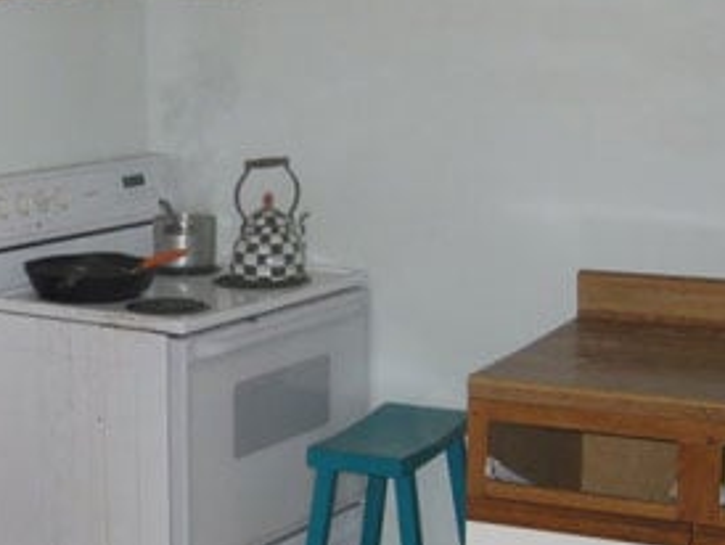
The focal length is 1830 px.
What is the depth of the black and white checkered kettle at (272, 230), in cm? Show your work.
Opposite edges: (267, 155), (266, 288)
Physical size: about 32.2 cm
Apparent size = sqrt((267 - 266)^2 + (288 - 155)^2) = 133 px
Distance from the camera = focal length * physical size / apparent size = 1830 * 32.2 / 133 = 443.1 cm
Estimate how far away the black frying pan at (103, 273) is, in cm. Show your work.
Opposite edges: (25, 264), (180, 257)
Physical size: about 36.3 cm
Apparent size = sqrt((180 - 25)^2 + (264 - 257)^2) = 155 px
Distance from the camera = focal length * physical size / apparent size = 1830 * 36.3 / 155 = 428.6 cm
